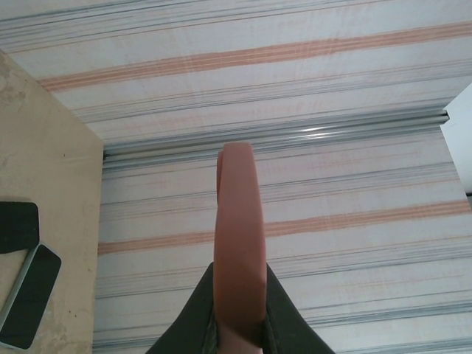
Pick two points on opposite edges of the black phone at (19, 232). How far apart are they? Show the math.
Physical size ≈ 7.2 cm
Endpoints: (19, 202), (19, 249)
Size in the image = 249 - 202 = 47 px
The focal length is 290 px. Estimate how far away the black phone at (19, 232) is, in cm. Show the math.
Distance = focal length × physical size / size in the image = 290 × 7.2 / 47 = 44.4 cm
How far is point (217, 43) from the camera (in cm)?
50.1
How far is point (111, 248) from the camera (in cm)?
74.4
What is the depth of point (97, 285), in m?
0.716
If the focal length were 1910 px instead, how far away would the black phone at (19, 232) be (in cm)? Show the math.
Distance = focal length × physical size / size in the image = 1910 × 7.2 / 47 = 292.6 cm
